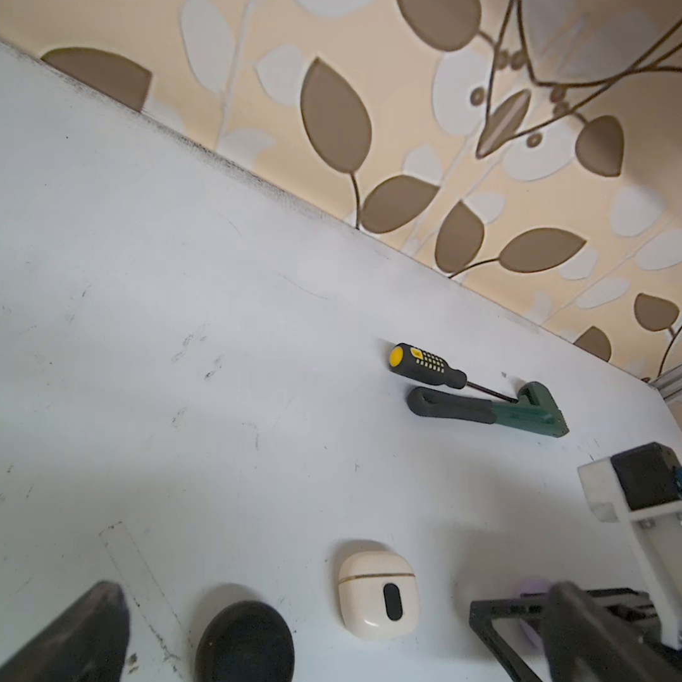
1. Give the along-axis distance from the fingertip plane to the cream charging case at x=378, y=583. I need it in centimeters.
11.1
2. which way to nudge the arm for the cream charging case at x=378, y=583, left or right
right
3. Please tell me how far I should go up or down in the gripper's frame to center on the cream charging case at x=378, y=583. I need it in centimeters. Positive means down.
13.6
